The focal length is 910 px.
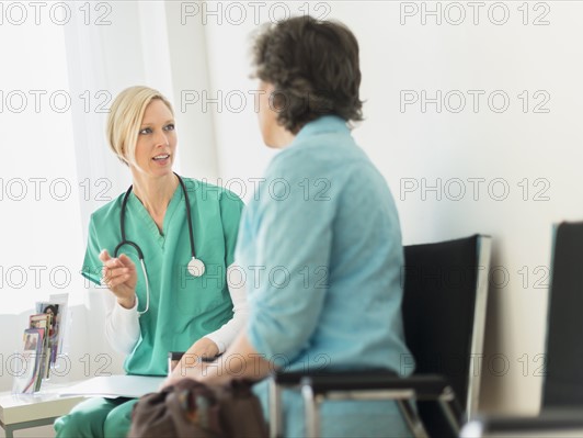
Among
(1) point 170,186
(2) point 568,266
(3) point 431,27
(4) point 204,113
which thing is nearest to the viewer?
(2) point 568,266

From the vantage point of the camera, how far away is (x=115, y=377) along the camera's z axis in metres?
2.30

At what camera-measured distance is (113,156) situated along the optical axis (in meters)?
3.29

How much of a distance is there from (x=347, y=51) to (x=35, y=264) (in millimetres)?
1925

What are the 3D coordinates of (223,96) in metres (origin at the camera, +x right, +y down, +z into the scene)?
(-0.24, -0.42, 3.12)

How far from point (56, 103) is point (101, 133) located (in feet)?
0.62

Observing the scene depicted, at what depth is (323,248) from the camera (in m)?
1.40

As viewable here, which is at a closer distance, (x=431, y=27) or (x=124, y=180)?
(x=431, y=27)

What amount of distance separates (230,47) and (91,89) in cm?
59

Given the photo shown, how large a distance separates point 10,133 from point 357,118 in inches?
73.4

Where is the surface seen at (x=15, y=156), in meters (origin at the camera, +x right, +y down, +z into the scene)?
(-0.97, -0.22, 3.17)

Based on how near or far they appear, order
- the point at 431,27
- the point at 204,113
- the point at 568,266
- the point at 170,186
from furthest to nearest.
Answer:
the point at 204,113 > the point at 170,186 > the point at 431,27 > the point at 568,266

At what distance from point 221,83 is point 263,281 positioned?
1.78m

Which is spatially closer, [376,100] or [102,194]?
[376,100]

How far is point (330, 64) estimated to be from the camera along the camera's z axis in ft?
5.24

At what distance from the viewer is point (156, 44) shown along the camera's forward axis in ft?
10.7

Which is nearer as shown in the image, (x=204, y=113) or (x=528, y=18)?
(x=528, y=18)

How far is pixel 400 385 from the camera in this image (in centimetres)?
117

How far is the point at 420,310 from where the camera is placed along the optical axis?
1790 millimetres

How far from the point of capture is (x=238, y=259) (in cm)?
161

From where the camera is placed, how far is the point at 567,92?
145 centimetres

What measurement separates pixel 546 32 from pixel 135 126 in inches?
48.6

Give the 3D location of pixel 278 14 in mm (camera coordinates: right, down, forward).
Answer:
(-37, -595, 2646)
